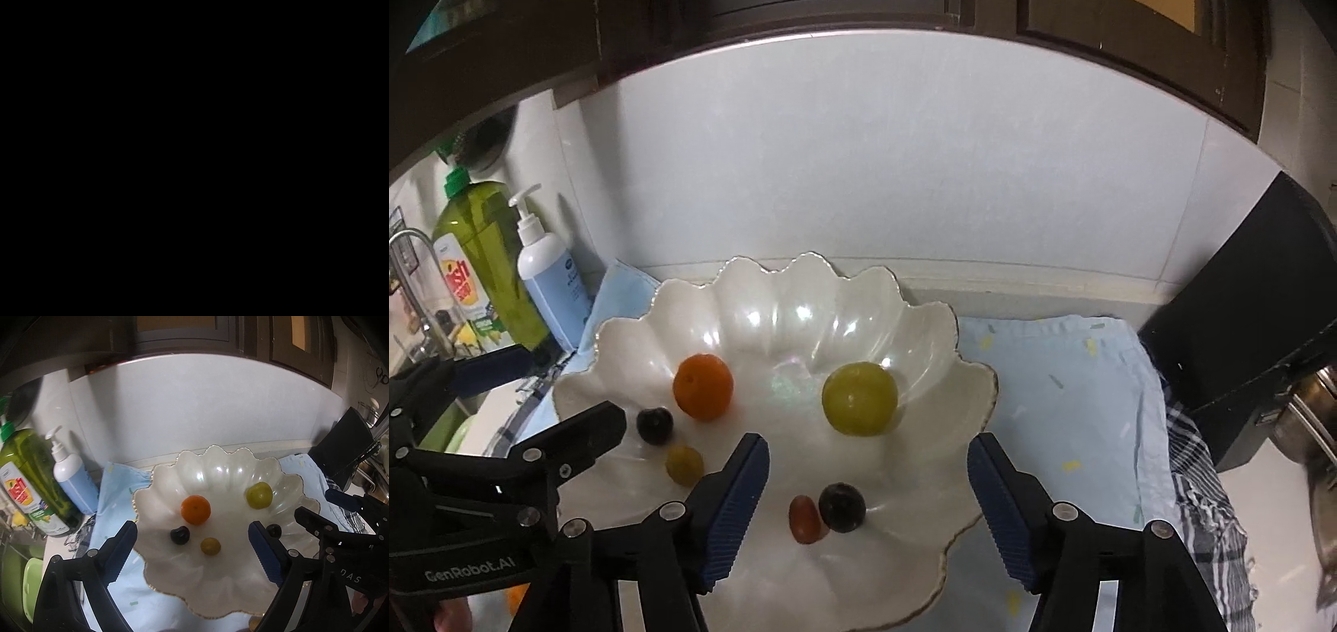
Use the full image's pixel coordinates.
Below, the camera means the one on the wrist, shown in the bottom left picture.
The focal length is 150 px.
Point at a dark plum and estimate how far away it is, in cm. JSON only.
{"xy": [180, 534], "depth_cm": 20.2}
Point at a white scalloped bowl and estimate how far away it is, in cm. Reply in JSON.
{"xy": [219, 448], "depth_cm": 29.0}
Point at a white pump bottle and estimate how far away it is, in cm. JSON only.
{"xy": [71, 476], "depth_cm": 18.0}
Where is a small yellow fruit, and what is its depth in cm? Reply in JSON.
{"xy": [210, 546], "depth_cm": 18.8}
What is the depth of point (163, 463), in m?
0.30
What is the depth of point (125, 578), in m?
0.17
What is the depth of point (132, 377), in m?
0.17
